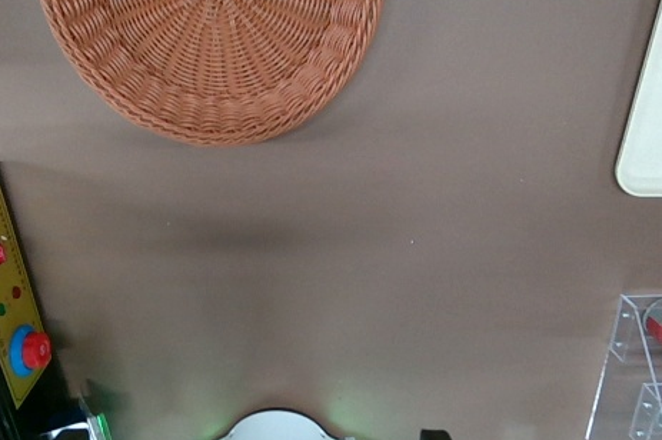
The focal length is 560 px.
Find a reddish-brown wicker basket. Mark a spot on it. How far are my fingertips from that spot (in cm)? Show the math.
Where the fingertips would meet: pixel (260, 438), depth ~ 16.3 cm
Reddish-brown wicker basket: pixel (216, 25), depth ~ 51.9 cm
Forward = object depth - fingertip depth = 51.9 - 16.3 = 35.6 cm
Right of the fingertips ~ -6.7 cm
Down from the fingertips ~ -27.4 cm
Total distance = sqrt(forward**2 + right**2 + down**2) = sqrt(35.6**2 + (-6.7)**2 + (-27.4)**2) = 45.4 cm
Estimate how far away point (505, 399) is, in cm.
73.1
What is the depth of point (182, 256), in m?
0.643
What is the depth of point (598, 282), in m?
0.648
